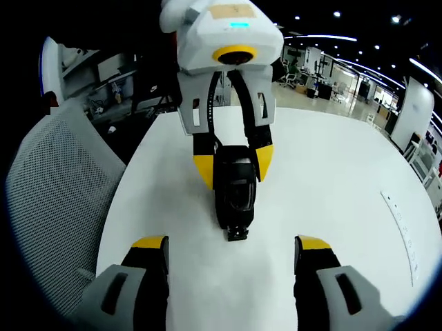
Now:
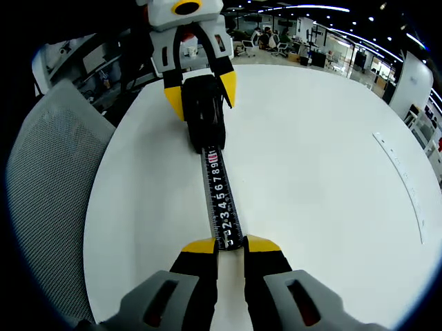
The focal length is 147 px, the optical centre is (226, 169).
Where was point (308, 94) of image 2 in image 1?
[324, 151]
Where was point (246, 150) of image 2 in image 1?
[268, 228]
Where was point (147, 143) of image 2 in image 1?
[163, 202]
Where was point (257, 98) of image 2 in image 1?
[277, 159]
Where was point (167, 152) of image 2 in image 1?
[187, 220]
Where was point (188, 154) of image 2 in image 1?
[210, 226]
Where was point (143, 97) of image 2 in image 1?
[156, 132]
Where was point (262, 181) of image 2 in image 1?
[281, 260]
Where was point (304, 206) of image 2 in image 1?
hidden
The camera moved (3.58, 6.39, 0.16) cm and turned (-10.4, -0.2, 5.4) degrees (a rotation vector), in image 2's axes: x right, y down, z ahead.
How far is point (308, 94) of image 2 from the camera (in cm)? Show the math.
Match in image 1: (324, 151)
Lens distortion: too large to triangulate
Depth ≈ 29.1 cm
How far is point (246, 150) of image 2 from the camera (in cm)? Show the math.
Match in image 1: (268, 228)
Lens distortion: too large to triangulate
Depth ≈ 18.8 cm
